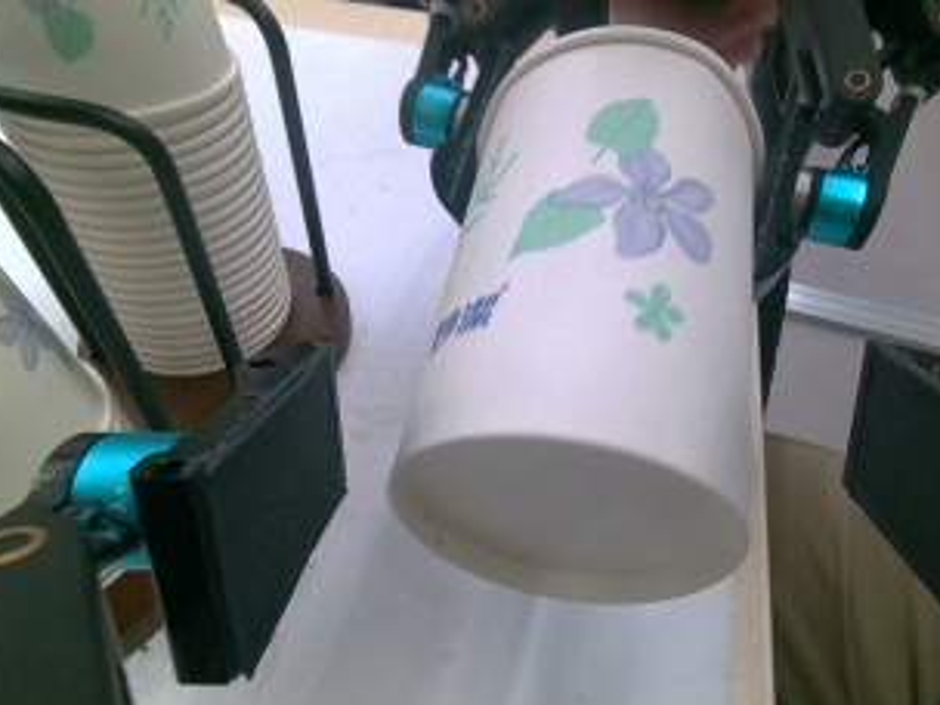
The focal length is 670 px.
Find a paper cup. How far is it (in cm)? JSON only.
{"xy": [570, 483], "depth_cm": 9.3}
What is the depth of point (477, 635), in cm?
21.4
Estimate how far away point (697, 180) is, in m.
0.111
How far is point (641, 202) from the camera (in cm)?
10.4
